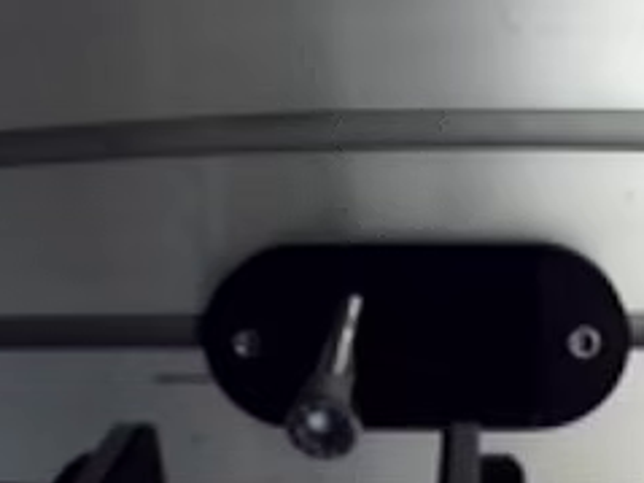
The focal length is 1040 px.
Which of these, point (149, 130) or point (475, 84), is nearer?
point (475, 84)

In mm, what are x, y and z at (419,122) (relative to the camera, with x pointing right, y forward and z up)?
(23, 253, 29)

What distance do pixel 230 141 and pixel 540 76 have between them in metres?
0.079

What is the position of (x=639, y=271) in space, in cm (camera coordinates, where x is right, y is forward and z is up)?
(7.7, 24.4, -0.7)

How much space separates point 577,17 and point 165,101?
0.102 meters

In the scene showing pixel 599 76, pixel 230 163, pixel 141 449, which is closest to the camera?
pixel 141 449

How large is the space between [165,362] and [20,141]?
0.072 meters

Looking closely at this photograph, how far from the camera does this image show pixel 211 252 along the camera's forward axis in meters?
0.262

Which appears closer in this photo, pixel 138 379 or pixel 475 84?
pixel 475 84

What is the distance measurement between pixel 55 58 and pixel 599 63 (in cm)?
13.6

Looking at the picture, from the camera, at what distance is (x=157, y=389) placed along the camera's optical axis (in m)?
0.272

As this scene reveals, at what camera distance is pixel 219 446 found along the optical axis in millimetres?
272

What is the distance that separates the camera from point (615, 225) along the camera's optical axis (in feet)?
0.799

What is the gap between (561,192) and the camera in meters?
0.244

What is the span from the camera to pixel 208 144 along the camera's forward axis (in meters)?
0.263

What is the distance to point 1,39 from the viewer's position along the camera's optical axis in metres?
0.261

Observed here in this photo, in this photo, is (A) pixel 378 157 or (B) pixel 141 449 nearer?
(B) pixel 141 449

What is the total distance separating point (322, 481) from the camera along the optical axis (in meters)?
0.268

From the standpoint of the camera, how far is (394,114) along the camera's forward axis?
0.253m

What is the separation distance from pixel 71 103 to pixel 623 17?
13.9cm

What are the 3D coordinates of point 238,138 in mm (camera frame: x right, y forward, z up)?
(-21, 261, 26)

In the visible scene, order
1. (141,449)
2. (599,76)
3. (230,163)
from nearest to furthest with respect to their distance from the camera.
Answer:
(141,449) < (599,76) < (230,163)

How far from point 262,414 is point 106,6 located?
4.33 inches
